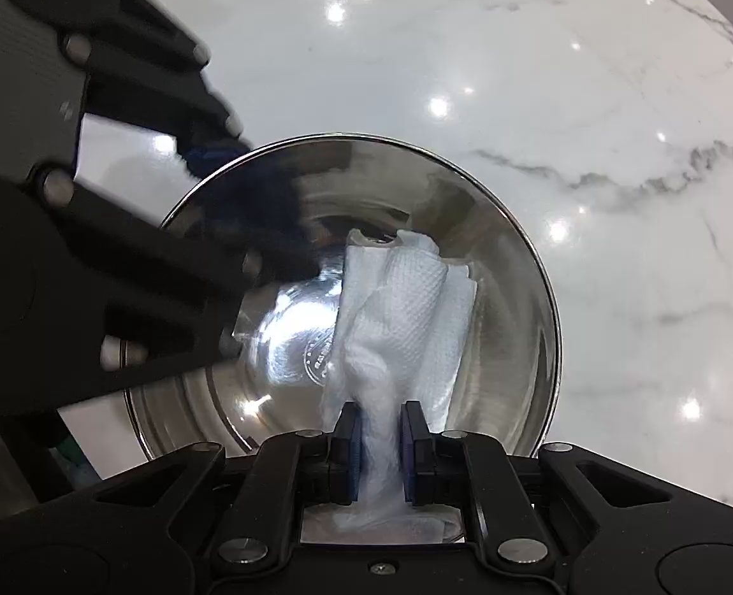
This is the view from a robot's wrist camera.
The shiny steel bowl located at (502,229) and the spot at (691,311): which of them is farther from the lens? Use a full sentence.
Checking the shiny steel bowl located at (502,229) against the spot at (691,311), the farther from the camera turns out to be the spot at (691,311).
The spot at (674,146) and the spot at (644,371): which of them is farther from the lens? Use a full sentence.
Checking the spot at (674,146) against the spot at (644,371), the farther from the camera turns out to be the spot at (674,146).
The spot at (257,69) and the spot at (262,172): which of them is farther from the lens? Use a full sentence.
Checking the spot at (257,69) against the spot at (262,172), the farther from the camera turns out to be the spot at (257,69).
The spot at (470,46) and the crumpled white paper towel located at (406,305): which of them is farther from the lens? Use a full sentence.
Checking the spot at (470,46) against the crumpled white paper towel located at (406,305), the farther from the camera turns out to be the spot at (470,46).
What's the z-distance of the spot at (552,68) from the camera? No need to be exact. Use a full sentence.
The spot at (552,68) appears at a camera distance of 0.35 meters.
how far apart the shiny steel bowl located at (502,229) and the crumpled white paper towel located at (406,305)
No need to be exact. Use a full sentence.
The Euclidean distance from the shiny steel bowl located at (502,229) to the crumpled white paper towel located at (406,305) measures 0.04 meters.
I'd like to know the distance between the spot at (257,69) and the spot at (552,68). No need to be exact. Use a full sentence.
From the spot at (257,69) to the spot at (552,68) it is 0.24 meters.
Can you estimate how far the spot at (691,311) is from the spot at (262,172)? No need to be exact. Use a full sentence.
The distance separating the spot at (262,172) and the spot at (691,311) is roughly 0.32 meters.
